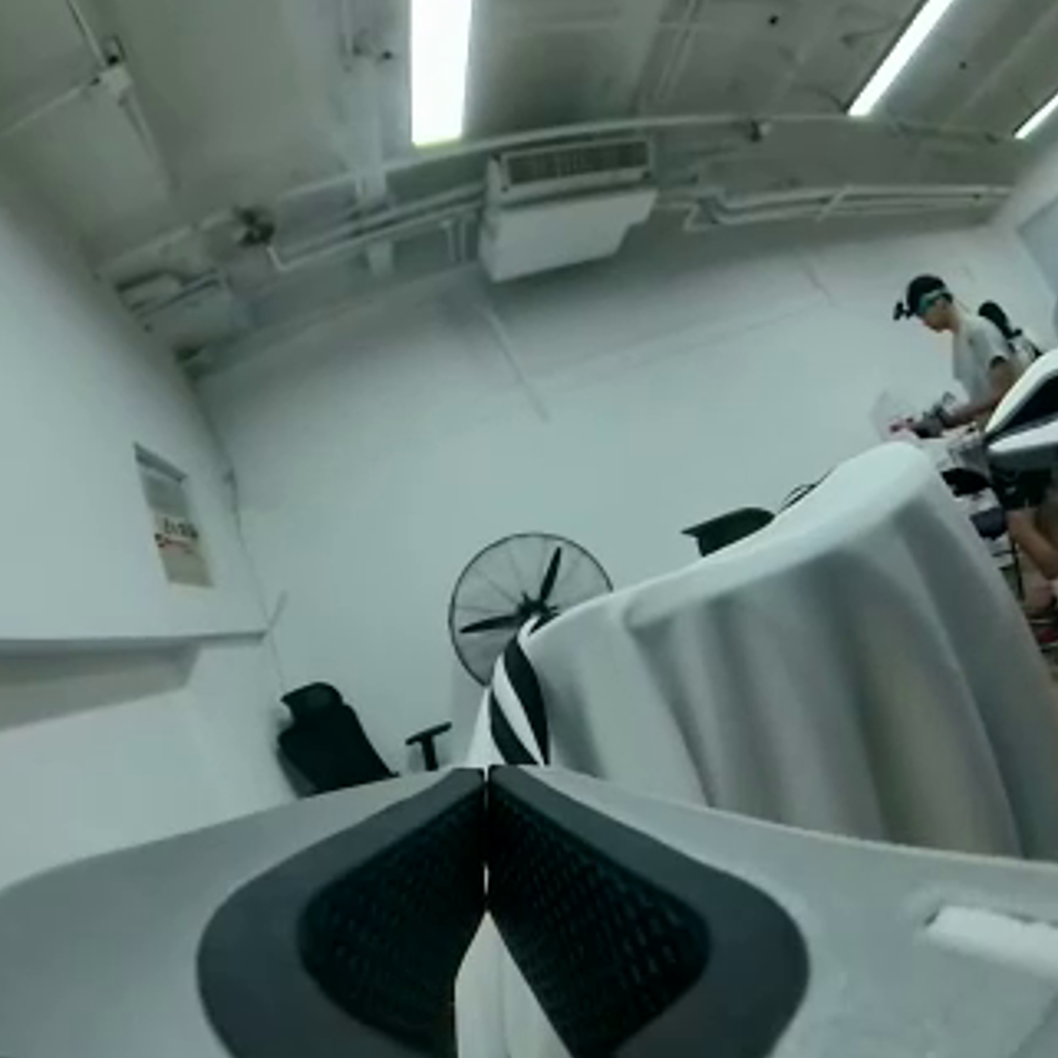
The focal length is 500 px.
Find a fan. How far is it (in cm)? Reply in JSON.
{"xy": [525, 598], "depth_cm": 236.8}
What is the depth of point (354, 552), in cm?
262.0
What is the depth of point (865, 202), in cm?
332.8
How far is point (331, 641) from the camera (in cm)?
249.0
